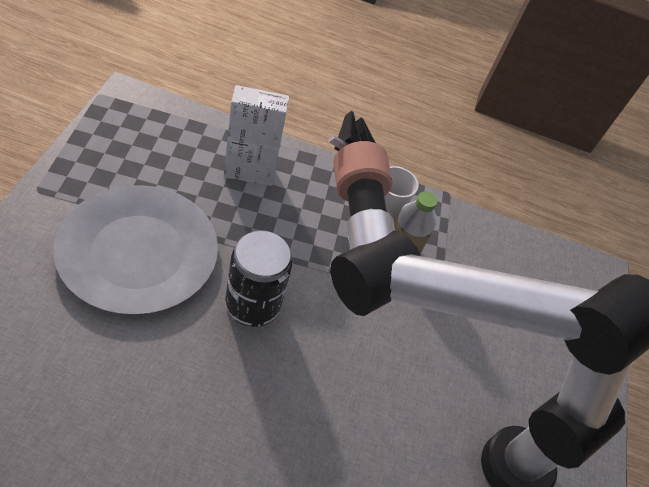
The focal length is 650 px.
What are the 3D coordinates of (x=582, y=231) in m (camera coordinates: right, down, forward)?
(0.826, -0.038, 2.069)

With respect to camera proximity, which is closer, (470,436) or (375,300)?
(375,300)

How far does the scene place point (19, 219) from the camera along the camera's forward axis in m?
0.974

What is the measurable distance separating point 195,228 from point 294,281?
6.86 inches

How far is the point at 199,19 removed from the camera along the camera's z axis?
7.638ft

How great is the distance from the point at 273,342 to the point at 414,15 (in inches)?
80.03

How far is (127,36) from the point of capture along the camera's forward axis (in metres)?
2.195

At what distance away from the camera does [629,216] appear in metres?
2.154

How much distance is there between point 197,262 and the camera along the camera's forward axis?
0.975 meters

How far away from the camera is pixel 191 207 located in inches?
40.45

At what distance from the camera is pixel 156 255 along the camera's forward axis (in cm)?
97.8

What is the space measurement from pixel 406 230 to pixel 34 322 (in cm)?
54.8

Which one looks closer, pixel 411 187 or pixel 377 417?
pixel 377 417

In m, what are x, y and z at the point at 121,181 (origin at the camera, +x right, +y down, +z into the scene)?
(-0.330, -0.101, 1.052)

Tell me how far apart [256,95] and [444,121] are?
139.0 centimetres

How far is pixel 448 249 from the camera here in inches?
43.44

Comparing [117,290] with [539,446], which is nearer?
[539,446]

